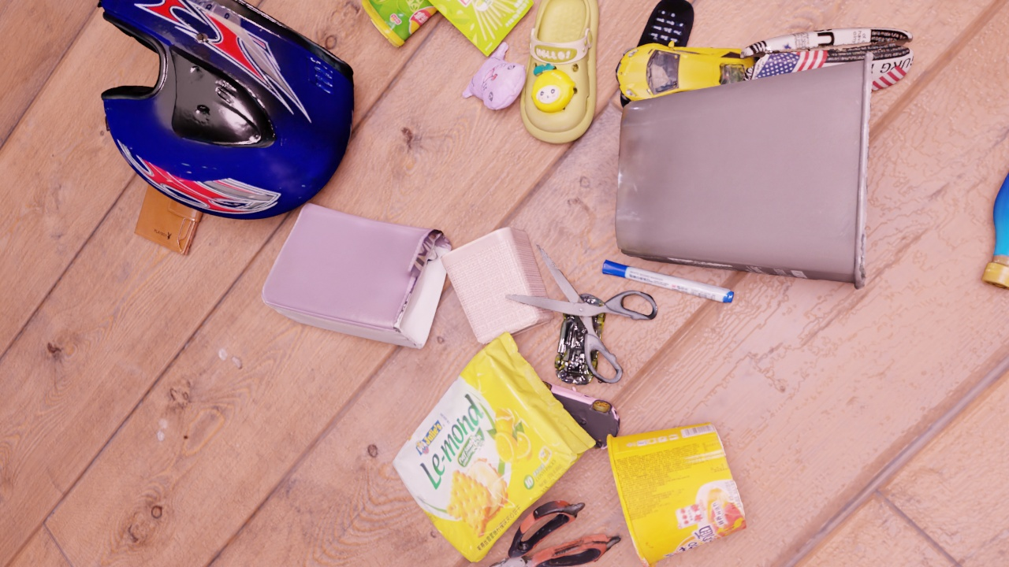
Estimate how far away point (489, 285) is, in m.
0.788
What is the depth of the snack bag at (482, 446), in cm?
81.7
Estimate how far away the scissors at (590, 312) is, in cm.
79.1
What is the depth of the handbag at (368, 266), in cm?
88.9
